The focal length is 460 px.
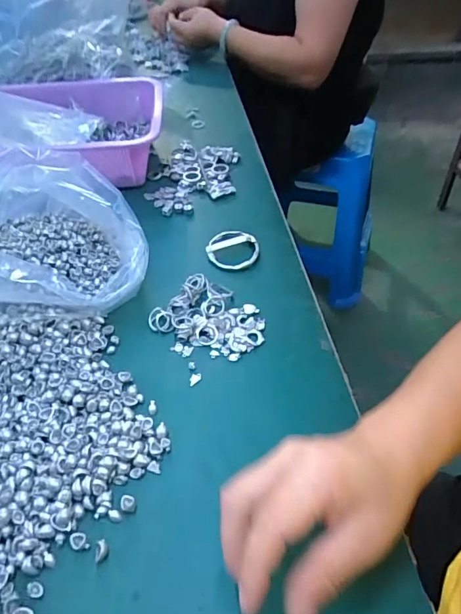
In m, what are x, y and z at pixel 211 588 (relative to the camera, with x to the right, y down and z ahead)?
(-0.012, 0.181, 0.294)

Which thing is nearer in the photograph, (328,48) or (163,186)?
(163,186)

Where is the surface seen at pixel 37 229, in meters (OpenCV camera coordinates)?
(-0.203, -0.082, 0.482)

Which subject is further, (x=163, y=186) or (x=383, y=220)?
(x=383, y=220)

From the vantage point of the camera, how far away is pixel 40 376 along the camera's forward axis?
15.70 inches

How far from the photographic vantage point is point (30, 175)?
0.469 metres

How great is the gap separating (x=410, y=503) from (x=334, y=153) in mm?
962

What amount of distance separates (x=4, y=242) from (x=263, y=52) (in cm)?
59.8

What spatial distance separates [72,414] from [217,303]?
175 millimetres

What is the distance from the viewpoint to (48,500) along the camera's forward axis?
1.076 ft

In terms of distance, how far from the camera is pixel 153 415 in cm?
38.3

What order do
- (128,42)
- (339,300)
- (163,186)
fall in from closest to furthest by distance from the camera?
(163,186)
(128,42)
(339,300)

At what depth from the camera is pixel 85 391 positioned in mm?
391

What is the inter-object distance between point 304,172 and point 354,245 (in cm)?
30.5

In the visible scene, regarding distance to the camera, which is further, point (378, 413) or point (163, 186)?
point (163, 186)

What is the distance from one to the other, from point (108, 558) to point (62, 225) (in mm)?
334

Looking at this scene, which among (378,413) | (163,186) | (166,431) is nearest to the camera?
(378,413)

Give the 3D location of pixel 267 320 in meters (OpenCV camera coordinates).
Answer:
(0.037, 0.013, 0.452)

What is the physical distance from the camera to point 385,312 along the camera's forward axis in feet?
4.445

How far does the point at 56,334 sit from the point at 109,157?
26.0 cm

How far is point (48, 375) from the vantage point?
0.399m

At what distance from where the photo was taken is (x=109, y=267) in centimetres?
48.3

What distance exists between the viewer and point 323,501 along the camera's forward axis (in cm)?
22.9
